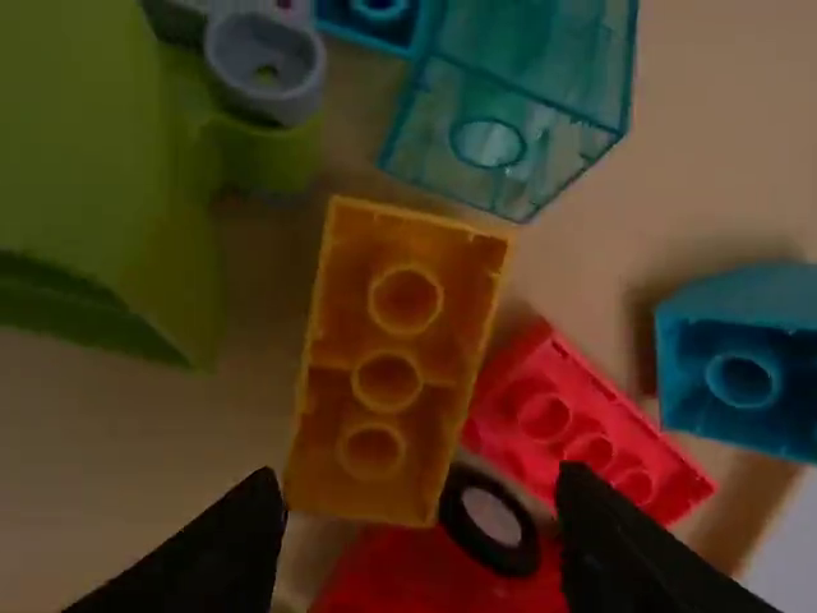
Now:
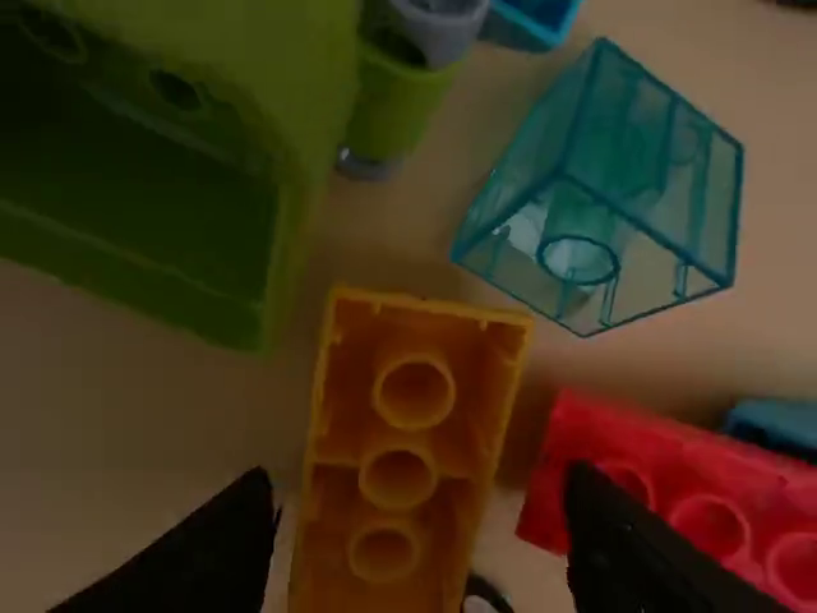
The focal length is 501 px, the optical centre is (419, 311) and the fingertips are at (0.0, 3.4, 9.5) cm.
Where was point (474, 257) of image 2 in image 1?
[396, 161]
